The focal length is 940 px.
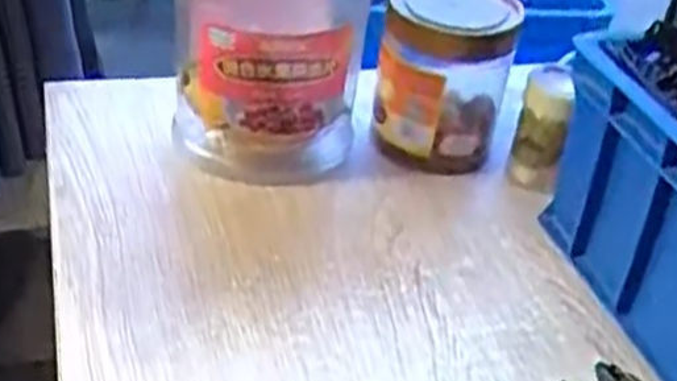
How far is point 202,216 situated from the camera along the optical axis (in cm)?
56.5

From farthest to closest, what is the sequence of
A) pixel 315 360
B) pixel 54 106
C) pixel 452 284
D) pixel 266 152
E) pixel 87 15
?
pixel 87 15, pixel 54 106, pixel 266 152, pixel 452 284, pixel 315 360

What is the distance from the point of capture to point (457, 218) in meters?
0.587

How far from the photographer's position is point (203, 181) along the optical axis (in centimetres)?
59.0

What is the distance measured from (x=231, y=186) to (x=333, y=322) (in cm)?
13.4

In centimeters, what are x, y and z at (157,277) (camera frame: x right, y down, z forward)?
(-10.1, 4.8, 52.1)

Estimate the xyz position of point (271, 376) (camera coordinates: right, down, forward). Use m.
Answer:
(-0.033, 0.092, 0.465)

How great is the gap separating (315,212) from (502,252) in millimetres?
118

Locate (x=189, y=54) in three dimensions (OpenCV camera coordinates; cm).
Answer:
(-9.1, -8.2, 57.2)

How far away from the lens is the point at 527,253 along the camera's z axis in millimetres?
563

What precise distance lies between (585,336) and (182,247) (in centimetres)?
23.0

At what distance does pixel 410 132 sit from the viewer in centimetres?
60.8

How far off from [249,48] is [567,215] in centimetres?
21.0

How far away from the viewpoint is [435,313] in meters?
0.517

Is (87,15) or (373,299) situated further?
(87,15)

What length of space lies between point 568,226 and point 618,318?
6.3 centimetres

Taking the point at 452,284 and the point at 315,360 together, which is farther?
the point at 452,284

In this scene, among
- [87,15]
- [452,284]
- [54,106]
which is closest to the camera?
[452,284]

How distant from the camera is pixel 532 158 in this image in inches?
24.47

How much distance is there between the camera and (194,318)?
50.3 centimetres

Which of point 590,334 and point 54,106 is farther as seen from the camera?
point 54,106

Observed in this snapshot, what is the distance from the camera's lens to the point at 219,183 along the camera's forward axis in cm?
59.1

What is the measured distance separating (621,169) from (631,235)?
0.117 ft
